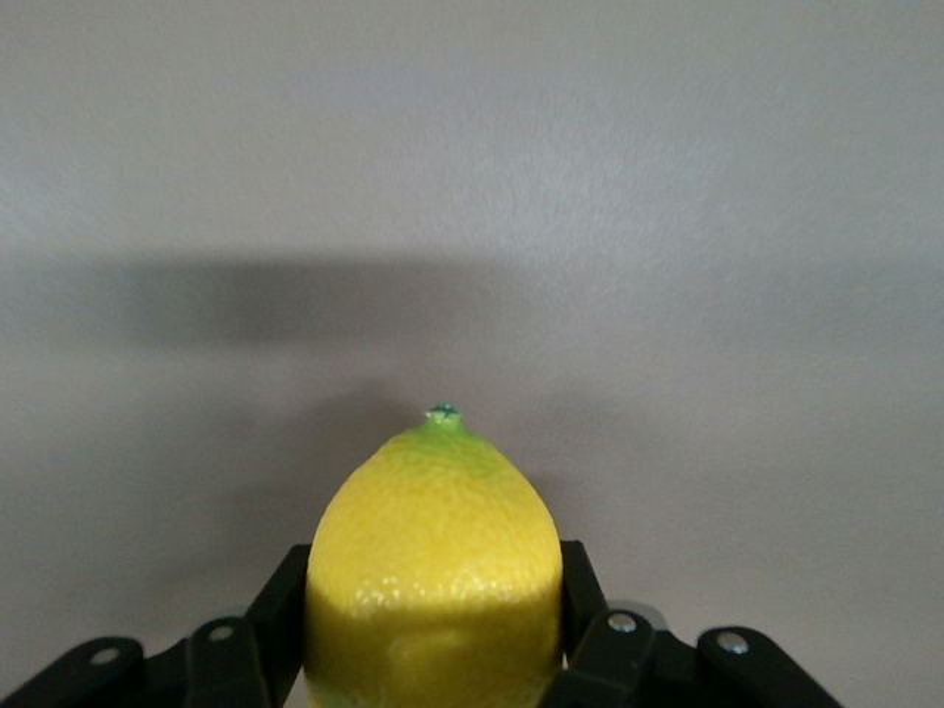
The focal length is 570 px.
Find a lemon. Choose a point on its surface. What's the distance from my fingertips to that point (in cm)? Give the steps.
Where the fingertips would meet: at (438, 564), depth: about 16.4 cm
Lemon: at (434, 581), depth: about 11.0 cm
Ahead = object depth - fingertip depth = 11.0 - 16.4 = -5.4 cm
Right of the fingertips: about 0.3 cm
Down from the fingertips: about -1.6 cm
Distance = sqrt(ahead^2 + right^2 + down^2) = sqrt((-5.4)^2 + 0.3^2 + (-1.6)^2) = 5.6 cm
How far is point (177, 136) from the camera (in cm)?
18.4
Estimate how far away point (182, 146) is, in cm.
18.5
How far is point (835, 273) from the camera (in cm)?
20.3
